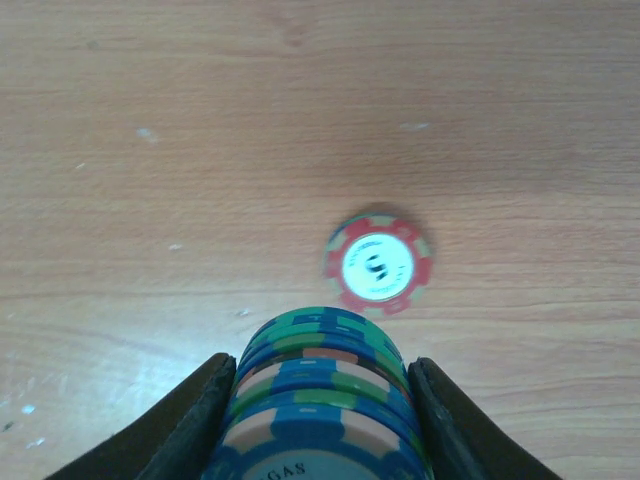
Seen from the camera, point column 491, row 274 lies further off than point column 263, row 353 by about 0.071m.
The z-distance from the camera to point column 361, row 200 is 0.152m.
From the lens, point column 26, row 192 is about 0.164m away.
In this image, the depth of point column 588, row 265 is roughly 0.150m.
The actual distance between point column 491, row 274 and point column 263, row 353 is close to 0.107m.
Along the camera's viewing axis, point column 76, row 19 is 0.148m out.
